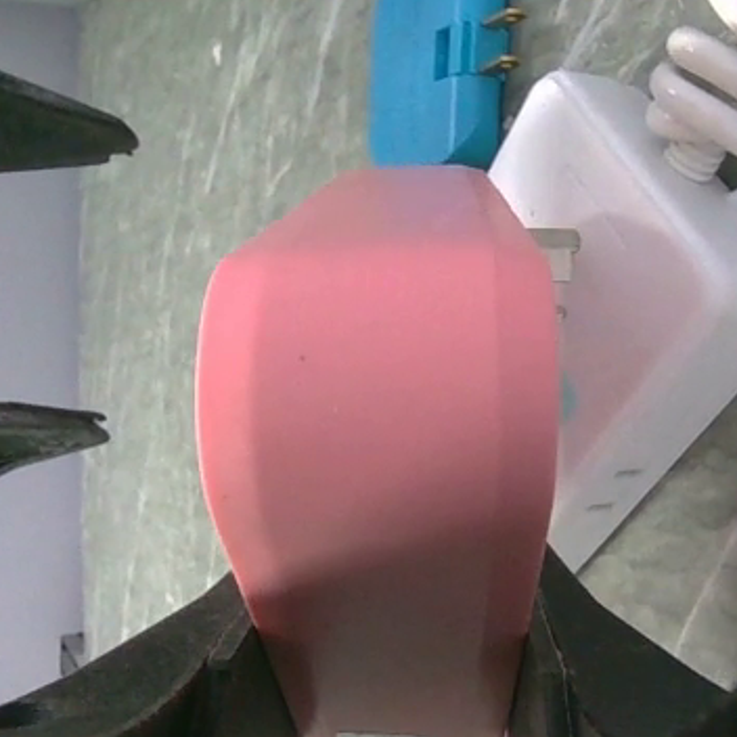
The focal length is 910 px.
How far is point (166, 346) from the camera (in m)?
0.553
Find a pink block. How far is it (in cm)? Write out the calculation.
Pixel: (380, 310)
Edges: (208, 502), (551, 502)
Apparent span = 551 - 208 = 343 px
Physical span ≈ 3.3 cm
Depth = focal length · physical span / apparent span = 910 · 3.3 / 343 = 8.8 cm
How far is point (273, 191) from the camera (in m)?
0.410
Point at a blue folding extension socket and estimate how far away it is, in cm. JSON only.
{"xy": [442, 59], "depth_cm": 26.9}
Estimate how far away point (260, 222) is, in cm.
42.5
